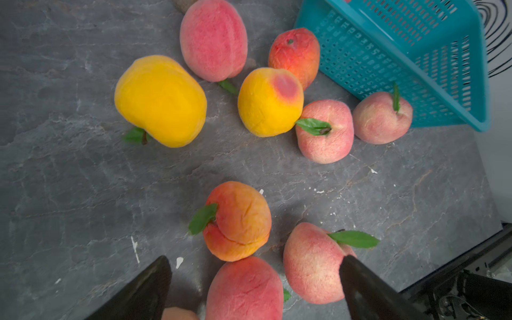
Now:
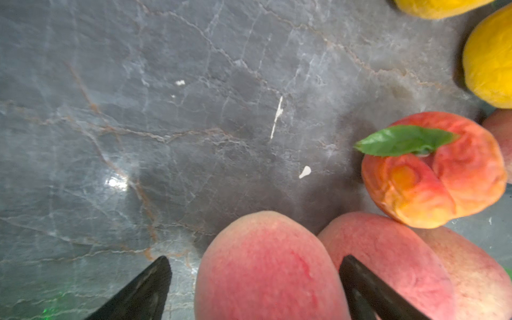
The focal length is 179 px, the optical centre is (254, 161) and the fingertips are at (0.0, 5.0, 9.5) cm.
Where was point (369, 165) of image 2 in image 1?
[204, 237]
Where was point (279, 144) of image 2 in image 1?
[147, 261]
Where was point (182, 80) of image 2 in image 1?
[58, 279]
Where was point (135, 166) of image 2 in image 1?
out of view
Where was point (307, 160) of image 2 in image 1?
[175, 254]
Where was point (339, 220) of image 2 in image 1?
[217, 276]
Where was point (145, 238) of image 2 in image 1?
out of view
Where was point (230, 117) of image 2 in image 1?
[101, 273]
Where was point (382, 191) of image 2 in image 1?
[213, 251]
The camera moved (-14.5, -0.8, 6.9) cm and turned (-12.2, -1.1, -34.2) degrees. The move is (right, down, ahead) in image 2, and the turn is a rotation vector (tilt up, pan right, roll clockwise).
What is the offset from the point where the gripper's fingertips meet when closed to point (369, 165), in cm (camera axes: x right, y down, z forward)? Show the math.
In image 1: (204, 237)
Lens distortion: small
Corrected for the turn = (204, 237) rotated by (12.2, 1.1, 34.2) degrees = (188, 160)
Disparity in x = 188 - 369 = -181 px
Pixels from centre = 188 - 254 = -66 px
Depth = (focal length * move right - pixels from centre * move ahead) / disparity = (179 * (-14.5) - (-66) * 6.9) / (-181) = (-2595.5 - (-455.4)) / (-181) = -2140.1 / (-181) = 11.8 cm
Right of the camera = (x - centre x) * depth / focal length = (369 - 254) * 11.8 / 179 = 7.6 cm
Down from the camera = (y - centre y) * depth / focal length = (165 - 161) * 11.8 / 179 = 0.3 cm
From the fingertips = (right, down, depth) - fingertips = (7.6, 0.3, 11.8) - (0.0, 5.0, 9.5) = (7.6, -4.7, 2.3) cm
Between the fingers? no
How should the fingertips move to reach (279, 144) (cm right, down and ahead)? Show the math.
In image 1: (147, 261)
Lens distortion: small
Corrected for the turn = (147, 261) rotated by (12.2, 1.1, 34.2) degrees = (132, 148)
Disparity in x = 132 - 279 = -147 px
Pixels from centre = 132 - 254 = -122 px
Depth = (focal length * move right - pixels from centre * move ahead) / disparity = (179 * (-14.5) - (-122) * 6.9) / (-147) = (-2595.5 - (-841.8)) / (-147) = -1753.7 / (-147) = 11.9 cm
Right of the camera = (x - centre x) * depth / focal length = (279 - 254) * 11.9 / 179 = 1.7 cm
Down from the camera = (y - centre y) * depth / focal length = (144 - 161) * 11.9 / 179 = -1.1 cm
From the fingertips = (right, down, depth) - fingertips = (1.7, -1.1, 11.9) - (0.0, 5.0, 9.5) = (1.7, -6.1, 2.4) cm
Between the fingers? no
